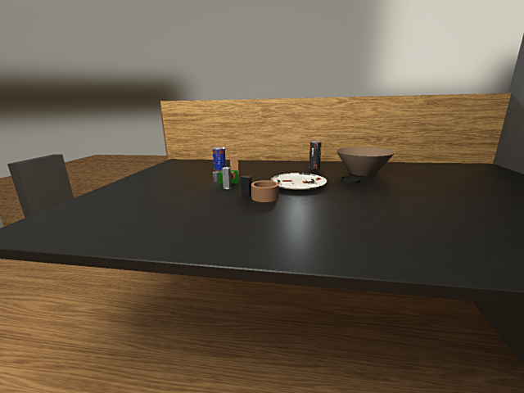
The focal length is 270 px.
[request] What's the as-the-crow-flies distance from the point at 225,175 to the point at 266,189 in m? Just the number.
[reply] 0.22
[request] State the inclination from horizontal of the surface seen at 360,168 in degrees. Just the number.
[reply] 55
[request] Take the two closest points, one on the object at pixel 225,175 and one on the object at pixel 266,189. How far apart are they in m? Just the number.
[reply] 0.12
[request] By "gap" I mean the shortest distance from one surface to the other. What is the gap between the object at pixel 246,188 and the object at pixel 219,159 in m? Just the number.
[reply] 0.23
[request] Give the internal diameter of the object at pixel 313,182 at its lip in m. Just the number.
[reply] 0.22
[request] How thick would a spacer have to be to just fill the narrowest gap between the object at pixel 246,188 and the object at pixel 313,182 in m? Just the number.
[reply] 0.10
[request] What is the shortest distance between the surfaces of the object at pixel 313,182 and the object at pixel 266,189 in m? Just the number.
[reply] 0.04
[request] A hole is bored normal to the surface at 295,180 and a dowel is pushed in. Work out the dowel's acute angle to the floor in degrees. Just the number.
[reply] 89
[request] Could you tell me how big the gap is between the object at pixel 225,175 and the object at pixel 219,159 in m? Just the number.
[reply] 0.13
